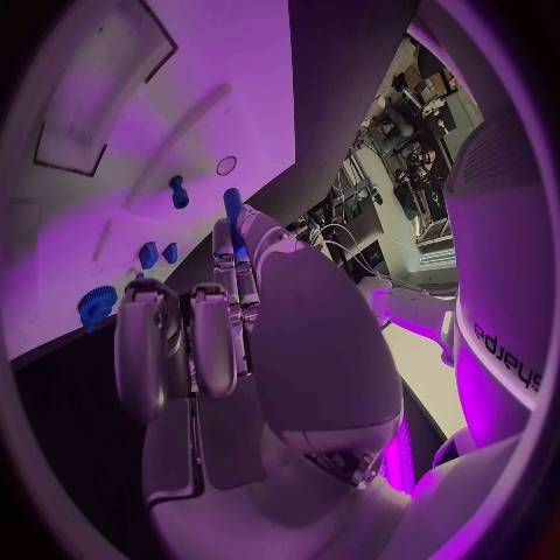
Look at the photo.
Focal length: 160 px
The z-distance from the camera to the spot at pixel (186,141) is eight centimetres.
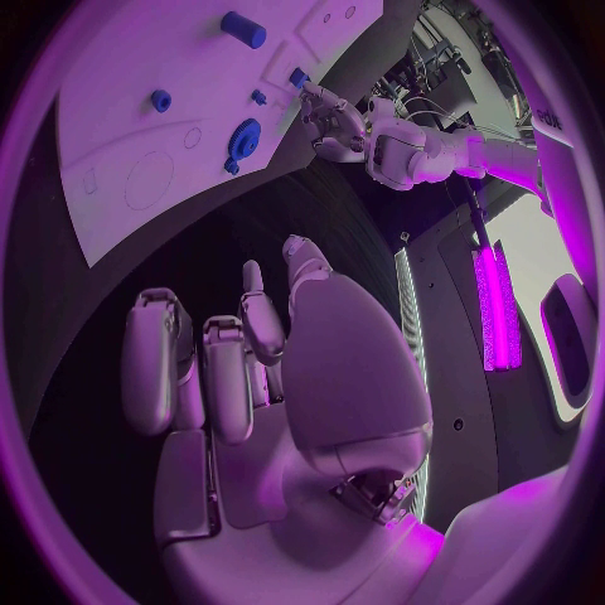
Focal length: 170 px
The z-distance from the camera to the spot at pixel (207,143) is fifteen centimetres.
